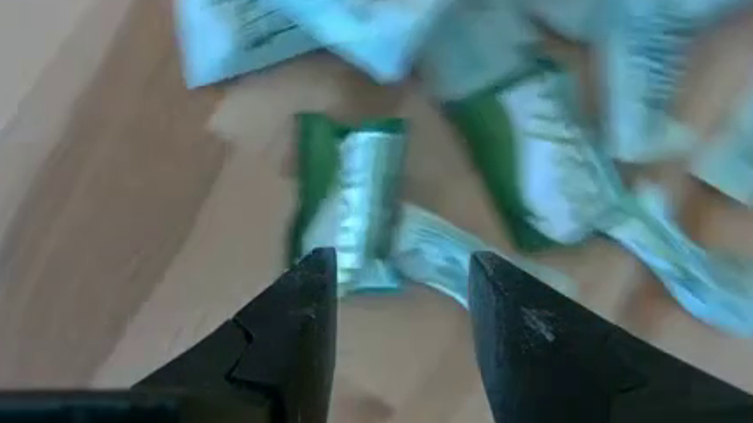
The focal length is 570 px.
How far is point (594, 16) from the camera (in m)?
0.164
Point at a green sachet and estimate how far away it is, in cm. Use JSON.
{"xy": [351, 157], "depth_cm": 15.3}
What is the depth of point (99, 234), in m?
0.154
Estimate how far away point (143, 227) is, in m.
0.155
